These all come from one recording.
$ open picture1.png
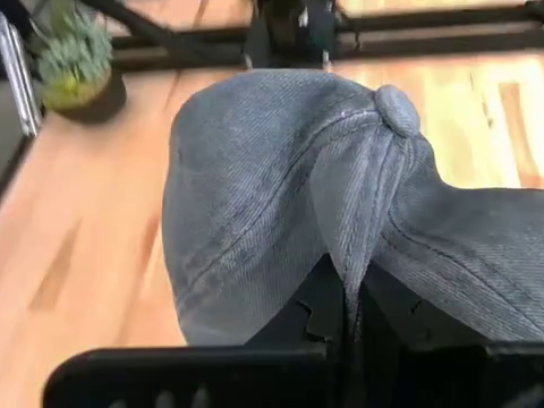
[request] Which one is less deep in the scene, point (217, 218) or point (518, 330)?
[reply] point (518, 330)
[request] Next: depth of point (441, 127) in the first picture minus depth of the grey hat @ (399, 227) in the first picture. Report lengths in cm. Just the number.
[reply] 31.1
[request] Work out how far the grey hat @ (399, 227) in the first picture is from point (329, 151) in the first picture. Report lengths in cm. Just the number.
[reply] 3.1
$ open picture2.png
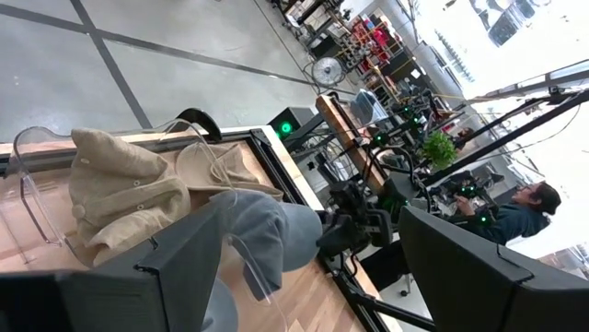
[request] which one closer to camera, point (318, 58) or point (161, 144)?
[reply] point (161, 144)
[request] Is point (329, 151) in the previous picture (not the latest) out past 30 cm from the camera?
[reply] No.
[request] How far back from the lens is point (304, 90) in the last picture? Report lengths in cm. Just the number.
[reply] 468.0
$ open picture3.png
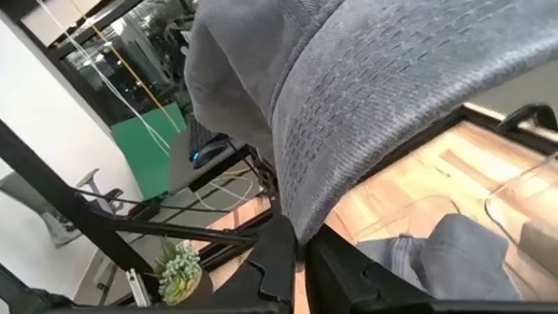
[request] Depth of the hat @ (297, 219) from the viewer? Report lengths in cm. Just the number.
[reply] 9.6
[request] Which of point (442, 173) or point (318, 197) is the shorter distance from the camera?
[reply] point (318, 197)
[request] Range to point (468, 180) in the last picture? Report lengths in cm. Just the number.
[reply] 57.5
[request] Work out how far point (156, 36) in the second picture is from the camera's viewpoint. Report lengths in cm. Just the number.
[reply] 238.2
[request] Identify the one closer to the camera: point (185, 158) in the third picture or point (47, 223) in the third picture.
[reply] point (185, 158) in the third picture
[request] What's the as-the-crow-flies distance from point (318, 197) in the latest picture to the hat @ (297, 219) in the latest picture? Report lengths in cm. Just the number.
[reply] 1.1
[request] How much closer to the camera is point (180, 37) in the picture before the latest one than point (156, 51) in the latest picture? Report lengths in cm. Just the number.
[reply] 74.2
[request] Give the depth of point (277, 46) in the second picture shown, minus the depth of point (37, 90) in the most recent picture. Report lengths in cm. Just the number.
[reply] 170.7
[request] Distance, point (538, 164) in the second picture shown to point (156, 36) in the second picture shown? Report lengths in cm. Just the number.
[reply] 476.1
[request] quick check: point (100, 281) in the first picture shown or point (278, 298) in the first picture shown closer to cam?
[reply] point (278, 298) in the first picture shown
